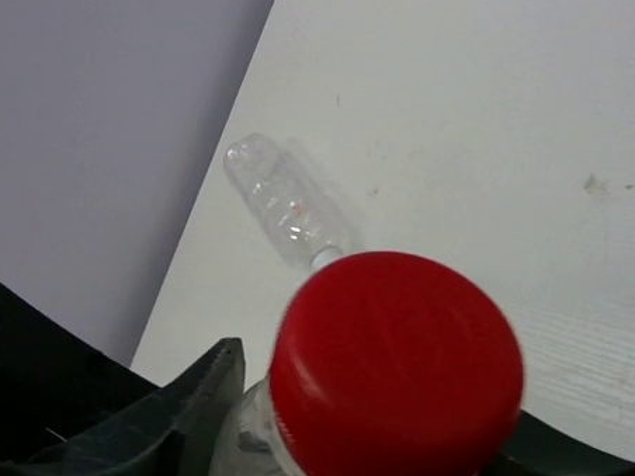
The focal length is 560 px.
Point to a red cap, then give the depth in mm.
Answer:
(395, 377), 72 mm

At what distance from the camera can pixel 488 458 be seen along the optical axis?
71mm

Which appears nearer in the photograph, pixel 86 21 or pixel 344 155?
pixel 344 155

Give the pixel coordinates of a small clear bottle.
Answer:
(283, 201)

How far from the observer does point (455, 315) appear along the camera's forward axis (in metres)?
0.079

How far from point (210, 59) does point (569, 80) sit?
19.07 inches

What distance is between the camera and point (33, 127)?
2.026 feet

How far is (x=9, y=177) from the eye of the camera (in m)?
0.607

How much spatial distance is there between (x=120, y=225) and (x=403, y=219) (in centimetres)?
38.7

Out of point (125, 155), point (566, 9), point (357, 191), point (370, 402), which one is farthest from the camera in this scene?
point (125, 155)

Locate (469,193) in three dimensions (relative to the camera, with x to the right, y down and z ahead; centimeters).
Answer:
(12.2, -3.6, 44.5)

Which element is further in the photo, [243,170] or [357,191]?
[243,170]

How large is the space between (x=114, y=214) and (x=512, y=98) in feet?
1.578

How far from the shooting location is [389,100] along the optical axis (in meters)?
0.546

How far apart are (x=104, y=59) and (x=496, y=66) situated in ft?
1.463

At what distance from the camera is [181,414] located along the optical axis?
0.299 ft

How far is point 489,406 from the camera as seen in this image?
0.070 m

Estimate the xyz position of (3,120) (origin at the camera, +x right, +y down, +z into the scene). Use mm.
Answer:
(-333, -125, 598)

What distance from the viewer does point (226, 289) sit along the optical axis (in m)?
0.612
